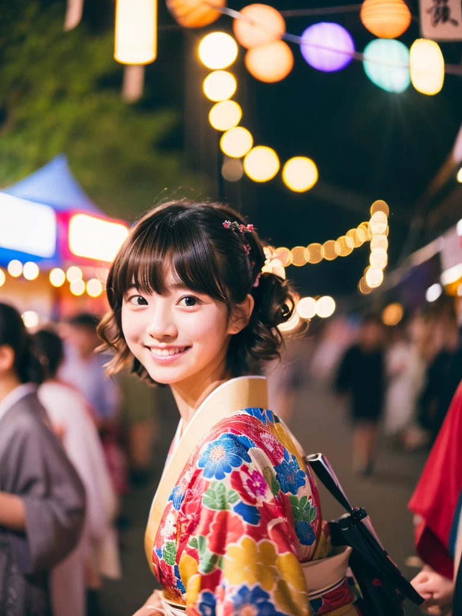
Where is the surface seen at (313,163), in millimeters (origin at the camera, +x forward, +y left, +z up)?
(6391, -857, 1499)

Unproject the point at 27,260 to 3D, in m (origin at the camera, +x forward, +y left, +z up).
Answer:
(4.83, 1.60, 0.37)

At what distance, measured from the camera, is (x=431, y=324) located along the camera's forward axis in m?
6.51

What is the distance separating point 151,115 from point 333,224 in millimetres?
11030

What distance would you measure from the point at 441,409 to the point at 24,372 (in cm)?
207

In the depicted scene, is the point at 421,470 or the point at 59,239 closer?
the point at 59,239

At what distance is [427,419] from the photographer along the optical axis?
636cm

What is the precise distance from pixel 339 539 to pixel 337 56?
244cm

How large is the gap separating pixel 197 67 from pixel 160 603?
3809mm

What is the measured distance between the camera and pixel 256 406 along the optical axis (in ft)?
6.26

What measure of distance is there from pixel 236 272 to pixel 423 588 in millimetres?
1422

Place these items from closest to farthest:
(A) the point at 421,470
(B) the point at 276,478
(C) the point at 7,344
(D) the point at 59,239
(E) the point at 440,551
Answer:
(B) the point at 276,478
(E) the point at 440,551
(C) the point at 7,344
(D) the point at 59,239
(A) the point at 421,470

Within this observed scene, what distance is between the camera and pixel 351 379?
8344mm

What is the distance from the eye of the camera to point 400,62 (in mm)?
3012

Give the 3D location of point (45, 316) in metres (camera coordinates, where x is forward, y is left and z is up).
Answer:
(6.46, 1.94, -0.09)

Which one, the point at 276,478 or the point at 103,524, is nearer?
the point at 276,478

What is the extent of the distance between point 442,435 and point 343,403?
14425mm

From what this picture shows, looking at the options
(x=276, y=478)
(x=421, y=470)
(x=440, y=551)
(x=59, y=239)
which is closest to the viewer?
(x=276, y=478)

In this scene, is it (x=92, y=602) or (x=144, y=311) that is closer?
(x=144, y=311)

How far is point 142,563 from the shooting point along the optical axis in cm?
495

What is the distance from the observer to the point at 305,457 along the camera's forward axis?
2.04 m

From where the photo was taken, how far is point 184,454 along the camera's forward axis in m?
1.91

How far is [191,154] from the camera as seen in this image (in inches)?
555
